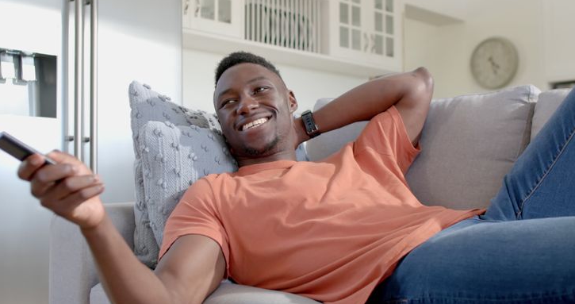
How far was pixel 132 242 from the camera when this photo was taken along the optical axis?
1753 mm

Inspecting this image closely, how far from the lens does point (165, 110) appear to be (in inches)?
75.2

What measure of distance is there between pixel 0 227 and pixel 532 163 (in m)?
1.94

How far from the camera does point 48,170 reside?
0.90 metres

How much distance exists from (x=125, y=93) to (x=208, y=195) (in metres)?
1.66

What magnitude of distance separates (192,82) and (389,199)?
262 centimetres

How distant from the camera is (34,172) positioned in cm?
90

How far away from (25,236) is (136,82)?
112 centimetres

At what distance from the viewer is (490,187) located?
6.05 feet

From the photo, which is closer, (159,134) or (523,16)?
(159,134)

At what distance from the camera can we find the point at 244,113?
1841mm

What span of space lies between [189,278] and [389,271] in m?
0.37

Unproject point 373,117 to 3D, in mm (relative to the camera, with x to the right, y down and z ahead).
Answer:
(234, -93, 1991)

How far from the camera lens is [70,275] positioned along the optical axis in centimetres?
165

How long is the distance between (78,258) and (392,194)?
2.42 feet

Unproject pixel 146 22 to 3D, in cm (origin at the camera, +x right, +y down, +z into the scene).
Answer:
(-62, -57, 321)

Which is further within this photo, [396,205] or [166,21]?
[166,21]

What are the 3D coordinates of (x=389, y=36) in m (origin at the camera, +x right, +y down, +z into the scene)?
(0.71, -0.80, 5.05)

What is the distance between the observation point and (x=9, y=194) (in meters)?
2.71

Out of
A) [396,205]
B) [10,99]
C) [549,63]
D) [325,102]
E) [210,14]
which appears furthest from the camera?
[549,63]

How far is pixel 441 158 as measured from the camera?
1.94 metres

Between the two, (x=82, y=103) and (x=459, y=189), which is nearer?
(x=459, y=189)

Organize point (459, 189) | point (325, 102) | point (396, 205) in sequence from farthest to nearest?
point (325, 102) → point (459, 189) → point (396, 205)
